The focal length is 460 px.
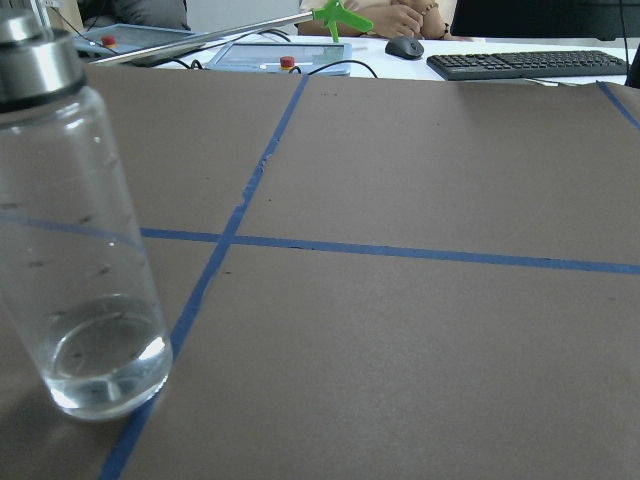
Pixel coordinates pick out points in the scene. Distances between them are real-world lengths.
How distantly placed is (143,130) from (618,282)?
45.9cm

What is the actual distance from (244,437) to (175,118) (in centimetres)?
41.0

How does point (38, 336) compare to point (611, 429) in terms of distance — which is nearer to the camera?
point (38, 336)

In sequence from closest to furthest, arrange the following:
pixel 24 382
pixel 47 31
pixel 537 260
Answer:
pixel 47 31, pixel 24 382, pixel 537 260

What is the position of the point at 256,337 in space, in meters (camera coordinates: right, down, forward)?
(-0.037, 0.057, 0.266)

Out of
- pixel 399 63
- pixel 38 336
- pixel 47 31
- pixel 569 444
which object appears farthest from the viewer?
pixel 399 63

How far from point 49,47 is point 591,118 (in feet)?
1.878

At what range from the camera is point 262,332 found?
269 mm

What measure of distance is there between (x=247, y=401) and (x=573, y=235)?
10.77 inches

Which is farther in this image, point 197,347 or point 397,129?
point 397,129

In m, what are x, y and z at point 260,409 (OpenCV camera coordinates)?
(-0.030, 0.085, 0.229)

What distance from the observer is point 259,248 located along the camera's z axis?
0.334 metres

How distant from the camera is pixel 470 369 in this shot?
0.822 ft

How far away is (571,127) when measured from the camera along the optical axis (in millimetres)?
522

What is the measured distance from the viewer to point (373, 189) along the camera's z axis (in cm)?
40.5

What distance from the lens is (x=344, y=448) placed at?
213 mm

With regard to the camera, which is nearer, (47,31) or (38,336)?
(47,31)

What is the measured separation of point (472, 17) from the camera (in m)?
0.701

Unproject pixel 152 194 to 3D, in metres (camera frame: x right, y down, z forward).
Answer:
(-0.144, -0.037, 0.394)

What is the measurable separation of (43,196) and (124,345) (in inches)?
3.04

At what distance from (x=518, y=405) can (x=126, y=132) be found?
0.451m

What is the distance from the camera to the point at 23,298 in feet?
0.598

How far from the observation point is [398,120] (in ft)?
1.744
